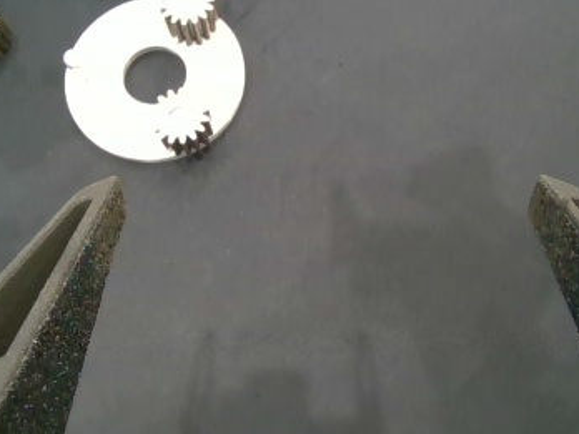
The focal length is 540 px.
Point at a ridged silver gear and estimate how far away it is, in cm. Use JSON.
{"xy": [187, 132], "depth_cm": 37.4}
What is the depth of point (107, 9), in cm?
43.5
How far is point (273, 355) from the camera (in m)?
0.365
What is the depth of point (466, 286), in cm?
37.5
